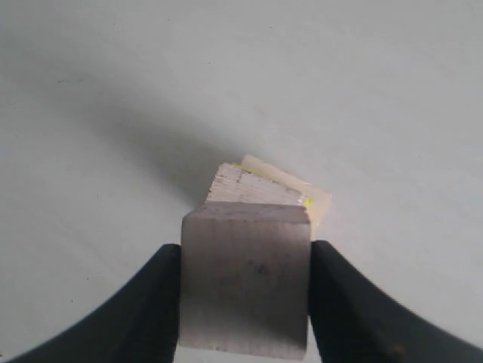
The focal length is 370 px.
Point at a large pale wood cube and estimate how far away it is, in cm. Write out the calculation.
Position in the image: (245, 252)
Edges: (181, 277), (308, 282)
Span in the image = sqrt((308 - 181)^2 + (282 - 277)^2) = 127 px
Real span: about 3.8 cm
Depth = focal length * real span / span in the image = 370 * 3.8 / 127 = 11.1 cm
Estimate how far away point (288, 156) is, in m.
0.391
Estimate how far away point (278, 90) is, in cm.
40.2
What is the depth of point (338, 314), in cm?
8.9
